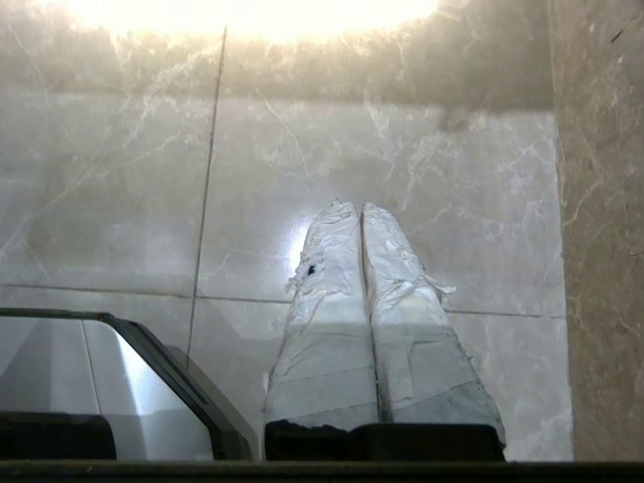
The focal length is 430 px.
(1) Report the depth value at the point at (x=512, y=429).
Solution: 61.2 cm
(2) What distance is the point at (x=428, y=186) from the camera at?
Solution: 67.9 cm
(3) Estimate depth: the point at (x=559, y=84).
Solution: 69.2 cm
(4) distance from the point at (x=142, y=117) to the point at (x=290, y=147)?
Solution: 24.7 cm
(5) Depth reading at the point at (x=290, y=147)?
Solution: 69.3 cm
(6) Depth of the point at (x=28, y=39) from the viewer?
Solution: 72.9 cm
